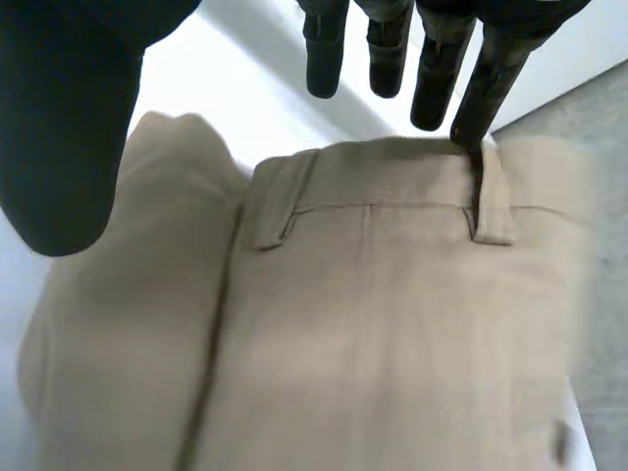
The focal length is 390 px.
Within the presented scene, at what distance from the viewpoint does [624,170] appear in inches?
25.10

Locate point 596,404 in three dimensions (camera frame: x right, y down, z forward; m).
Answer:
(0.404, 0.244, 0.543)

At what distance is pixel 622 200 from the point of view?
2.042 ft

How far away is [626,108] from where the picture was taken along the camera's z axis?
2.220 ft

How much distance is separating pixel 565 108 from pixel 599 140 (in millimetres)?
110

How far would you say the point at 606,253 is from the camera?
1.996ft

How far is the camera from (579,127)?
2.380 feet

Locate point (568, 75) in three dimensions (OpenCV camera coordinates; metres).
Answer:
(0.492, -0.300, 0.729)

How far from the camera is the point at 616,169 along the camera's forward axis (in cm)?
64.7

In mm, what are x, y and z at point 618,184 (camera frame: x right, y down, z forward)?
(511, -79, 635)

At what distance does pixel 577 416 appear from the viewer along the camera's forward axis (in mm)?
543

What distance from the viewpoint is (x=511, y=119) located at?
81.9cm

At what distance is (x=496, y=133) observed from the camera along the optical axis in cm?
84.8
